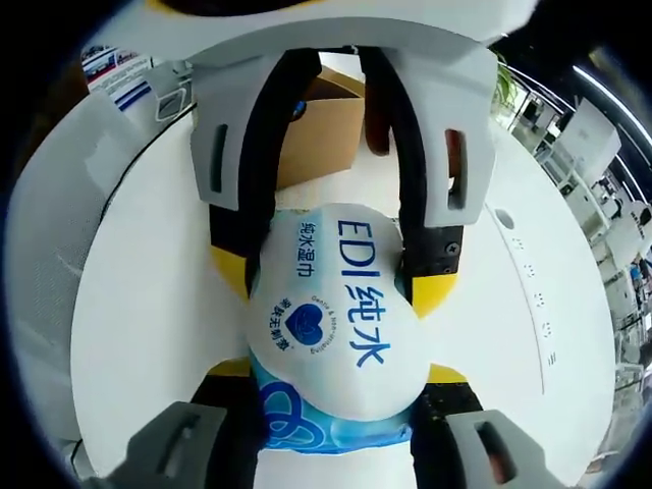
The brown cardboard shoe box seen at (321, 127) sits 16.6 cm from the camera.
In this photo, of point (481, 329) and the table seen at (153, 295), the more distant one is point (481, 329).
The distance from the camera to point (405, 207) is 7.1 cm.
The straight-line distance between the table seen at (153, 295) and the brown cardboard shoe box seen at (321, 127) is 21.2 cm.
